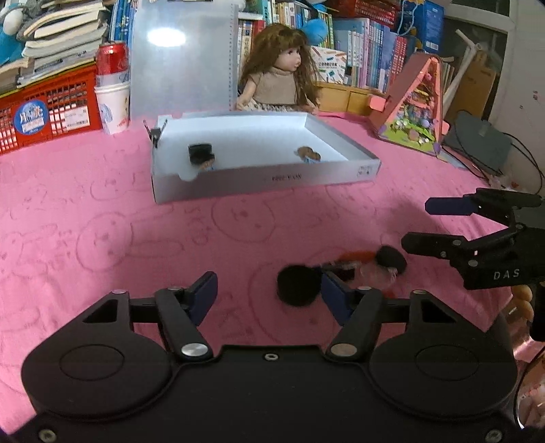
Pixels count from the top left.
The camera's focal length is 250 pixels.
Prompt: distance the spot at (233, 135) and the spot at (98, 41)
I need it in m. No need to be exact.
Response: roughly 0.35 m

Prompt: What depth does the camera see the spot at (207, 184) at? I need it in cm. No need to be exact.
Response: Roughly 25 cm.

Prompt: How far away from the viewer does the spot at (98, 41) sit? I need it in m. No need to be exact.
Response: Somewhere near 0.32 m.

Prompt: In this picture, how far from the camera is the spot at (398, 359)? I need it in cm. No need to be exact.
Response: The spot at (398, 359) sits about 5 cm away.

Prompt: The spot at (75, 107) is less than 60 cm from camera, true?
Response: Yes.

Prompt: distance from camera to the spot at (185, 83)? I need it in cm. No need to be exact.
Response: Somewhere near 43 cm.

